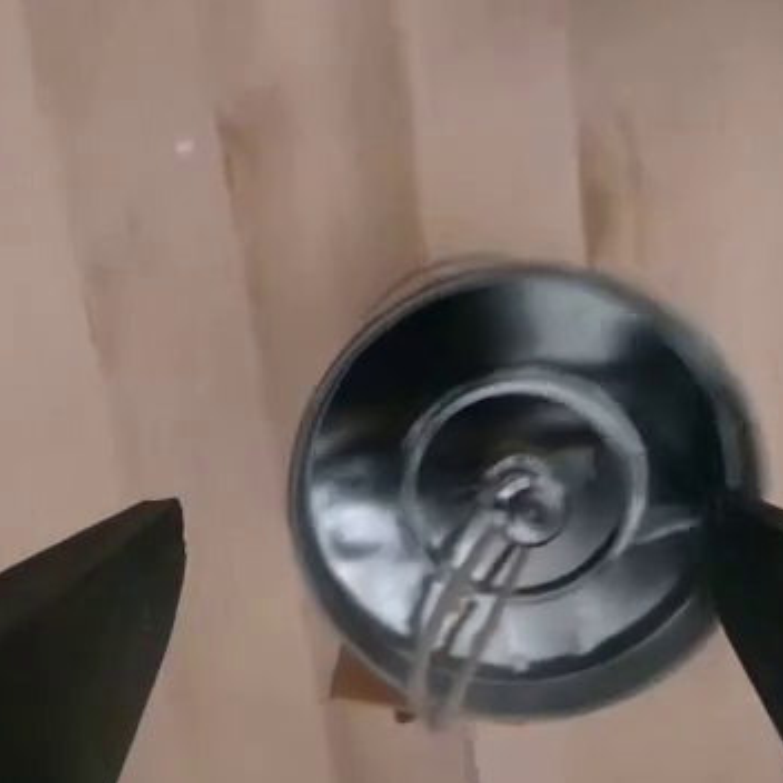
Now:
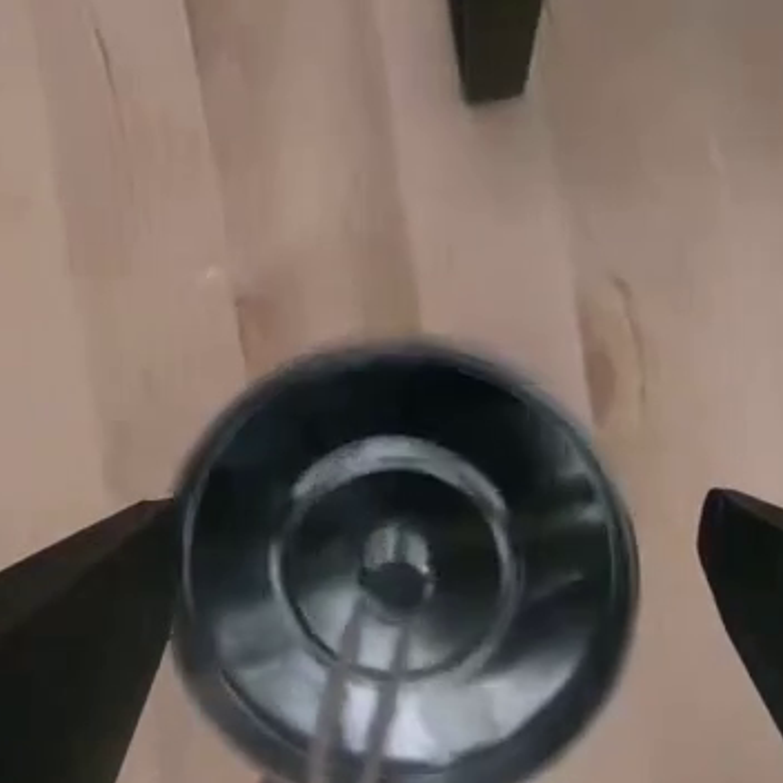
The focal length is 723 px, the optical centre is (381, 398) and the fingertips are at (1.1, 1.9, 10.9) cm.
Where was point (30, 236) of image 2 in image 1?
out of view
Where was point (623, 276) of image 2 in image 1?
[625, 108]
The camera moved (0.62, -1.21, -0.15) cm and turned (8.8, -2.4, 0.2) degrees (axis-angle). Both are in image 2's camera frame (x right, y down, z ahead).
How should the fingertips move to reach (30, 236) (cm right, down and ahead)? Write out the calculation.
Match in image 1: out of view, so can't triangulate
Depth ≈ 20.8 cm
Right of the camera = (x − centre x) × depth ÷ focal length = (30 − 381) × 20.8 ÷ 723 = -10.1 cm
Down from the camera = (y − centre y) × depth ÷ focal length = (236 − 398) × 20.8 ÷ 723 = -4.7 cm
From the fingertips = (right, down, depth) − fingertips = (-10.1, -4.7, 20.8) − (1.1, 1.9, 10.9) = (-11.2, -6.6, 9.9) cm
Between the fingers? no
